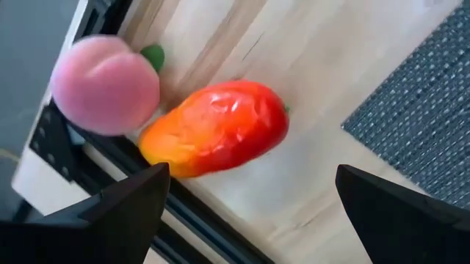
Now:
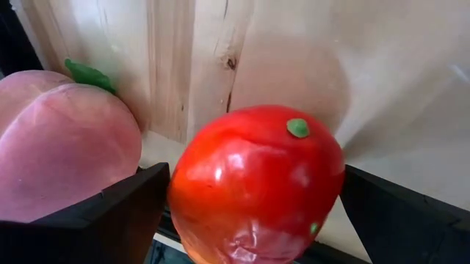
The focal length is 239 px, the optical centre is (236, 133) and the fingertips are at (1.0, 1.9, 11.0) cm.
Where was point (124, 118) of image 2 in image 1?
[155, 87]
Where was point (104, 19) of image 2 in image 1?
[181, 37]
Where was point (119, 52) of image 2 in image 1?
[175, 56]
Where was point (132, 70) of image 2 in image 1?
[176, 68]
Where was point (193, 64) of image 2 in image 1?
[214, 76]
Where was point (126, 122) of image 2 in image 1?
[155, 90]
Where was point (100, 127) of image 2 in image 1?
[143, 85]
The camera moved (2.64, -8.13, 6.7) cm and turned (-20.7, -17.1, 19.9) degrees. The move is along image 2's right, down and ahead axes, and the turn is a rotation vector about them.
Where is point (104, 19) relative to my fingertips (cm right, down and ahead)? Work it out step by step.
Same point in image 1: (181, 37)
Lens distortion: small
Without the rotation = (181, 37) rotated by (20.7, 17.1, -19.9) degrees = (197, -57)
Shift in x = 197 − 104 = 93 px
Pixels from centre = 197 − 236 = -39 px
Depth = (focal length × move right − pixels from centre × move ahead) ÷ shift = (239 × 2.64 − (-39) × 6.7) ÷ 93 = (630.96 − (-261.3)) ÷ 93 = 892.26 ÷ 93 = 9.6 cm
Right of the camera ≈ -5.4 cm
Down from the camera ≈ -4.7 cm
From the fingertips = (right, down, depth) − fingertips = (-5.4, -4.7, 9.6) − (1.0, 1.9, 11.0) = (-6.4, -6.6, -1.4) cm
Between the fingers? no
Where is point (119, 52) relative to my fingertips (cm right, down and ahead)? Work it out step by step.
Same point in image 1: (175, 56)
Lens distortion: small
Without the rotation = (175, 56) rotated by (20.7, 17.1, -19.9) degrees = (201, -30)
Shift in x = 201 − 119 = 82 px
Pixels from centre = 201 − 236 = -35 px
Depth = (focal length × move right − pixels from centre × move ahead) ÷ shift = (239 × 2.64 − (-35) × 6.7) ÷ 82 = (630.96 − (-234.5)) ÷ 82 = 865.46 ÷ 82 = 10.6 cm
Right of the camera = (x − centre x) × depth ÷ focal length = (119 − 236) × 10.6 ÷ 239 = -5.2 cm
Down from the camera = (y − centre y) × depth ÷ focal length = (52 − 133) × 10.6 ÷ 239 = -3.6 cm
From the fingertips = (right, down, depth) − fingertips = (-5.2, -3.6, 10.6) − (1.0, 1.9, 11.0) = (-6.2, -5.5, -0.4) cm
Between the fingers? no
